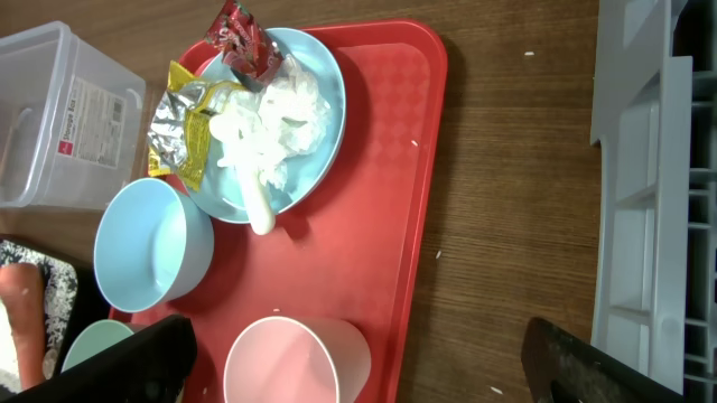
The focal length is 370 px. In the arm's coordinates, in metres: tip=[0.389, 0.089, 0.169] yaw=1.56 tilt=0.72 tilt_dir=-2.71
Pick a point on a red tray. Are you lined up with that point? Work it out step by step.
Red tray: at (329, 268)
Going straight down, the gripper lands at: (445, 299)
Offset right in the image ~ -0.090 m
Offset up in the image ~ 0.023 m
Image right, in the arm's axes = (cos(yaw), sin(yaw)) = (cos(1.56), sin(1.56)) = (0.011, 1.000)
Image up, in the arm's axes = (-sin(yaw), cos(yaw)) = (-1.000, 0.011)
Move = offset right * image right + offset up * image up = -0.090 * (0.011, 1.000) + 0.023 * (-1.000, 0.011) = (-0.024, -0.090) m
New position = tip + move = (0.389, 0.089) + (-0.024, -0.090) = (0.365, -0.001) m
Length of the move = sqrt((-0.024)**2 + (-0.090)**2) = 0.093 m
Lined up (within 0.02 m)? 0.093 >= 0.02, so no
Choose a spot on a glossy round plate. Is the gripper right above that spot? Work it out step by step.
Glossy round plate: at (217, 197)
Going straight down, the gripper lands at: (445, 299)
Offset right in the image ~ -0.210 m
Offset up in the image ~ 0.090 m
Image right, in the arm's axes = (cos(yaw), sin(yaw)) = (cos(1.56), sin(1.56)) = (0.011, 1.000)
Image up, in the arm's axes = (-sin(yaw), cos(yaw)) = (-1.000, 0.011)
Move = offset right * image right + offset up * image up = -0.210 * (0.011, 1.000) + 0.090 * (-1.000, 0.011) = (-0.092, -0.209) m
New position = tip + move = (0.389, 0.089) + (-0.092, -0.209) = (0.297, -0.120) m
Length of the move = sqrt((-0.092)**2 + (-0.209)**2) = 0.228 m
Lined up (within 0.02 m)? 0.228 >= 0.02, so no
